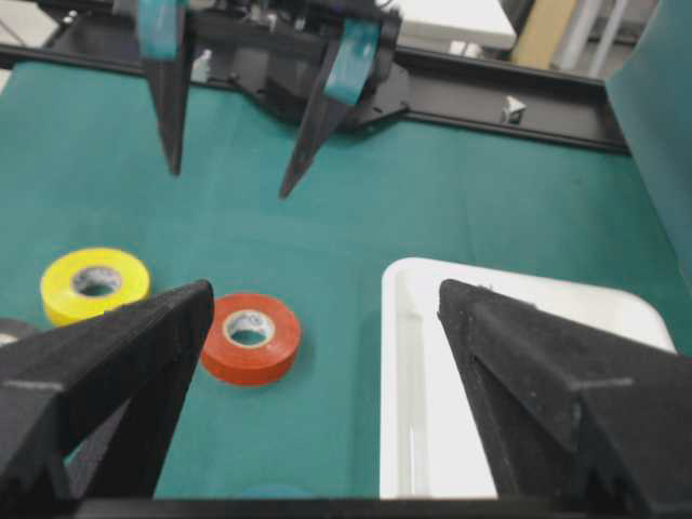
Query: Compare point <545, 290> with point <345, 214>: which one is closer to the camera?
Result: point <545, 290>
Query: Compare point <657, 280> with point <654, 421>: which one is closer to the camera?
Result: point <654, 421>
Query: Compare point <107, 103> with point <216, 421>: which one is closer to the camera?
Result: point <216, 421>
Query: Point <668, 67> is how far from the camera? Answer in centimeters. Digits only.
Result: 71.6
